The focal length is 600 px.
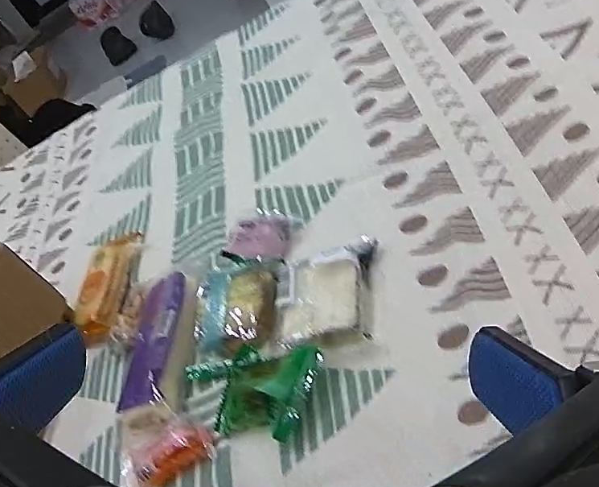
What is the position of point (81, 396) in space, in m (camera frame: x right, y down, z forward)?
(-0.160, 0.117, 0.418)

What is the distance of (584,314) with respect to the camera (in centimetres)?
27.6

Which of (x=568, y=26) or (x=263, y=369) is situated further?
(x=568, y=26)

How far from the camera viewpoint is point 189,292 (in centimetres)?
41.3

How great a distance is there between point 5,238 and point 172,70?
29.8 centimetres

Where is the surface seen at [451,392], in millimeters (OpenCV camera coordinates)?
(77, 76, 291)

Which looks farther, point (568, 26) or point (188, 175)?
point (188, 175)

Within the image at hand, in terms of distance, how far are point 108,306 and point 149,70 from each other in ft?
5.394

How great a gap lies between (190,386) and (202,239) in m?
0.138

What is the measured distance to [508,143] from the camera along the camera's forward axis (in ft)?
1.244

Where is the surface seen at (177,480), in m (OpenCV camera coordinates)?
(-0.070, 0.142, 0.332)

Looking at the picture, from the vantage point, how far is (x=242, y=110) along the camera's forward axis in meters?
0.573

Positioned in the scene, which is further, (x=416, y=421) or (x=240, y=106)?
(x=240, y=106)

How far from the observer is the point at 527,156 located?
14.32 inches

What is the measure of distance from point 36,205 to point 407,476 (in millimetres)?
582

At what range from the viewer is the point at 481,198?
1.194 ft

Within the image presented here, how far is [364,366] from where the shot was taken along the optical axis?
0.327 metres

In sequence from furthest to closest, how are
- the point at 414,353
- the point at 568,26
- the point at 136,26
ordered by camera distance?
the point at 136,26, the point at 568,26, the point at 414,353

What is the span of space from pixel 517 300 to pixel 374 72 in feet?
0.894

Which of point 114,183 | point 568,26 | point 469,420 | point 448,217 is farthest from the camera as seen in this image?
point 114,183

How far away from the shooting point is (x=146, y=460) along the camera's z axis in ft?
1.110

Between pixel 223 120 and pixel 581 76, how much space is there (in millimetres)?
342

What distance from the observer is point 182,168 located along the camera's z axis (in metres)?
0.566
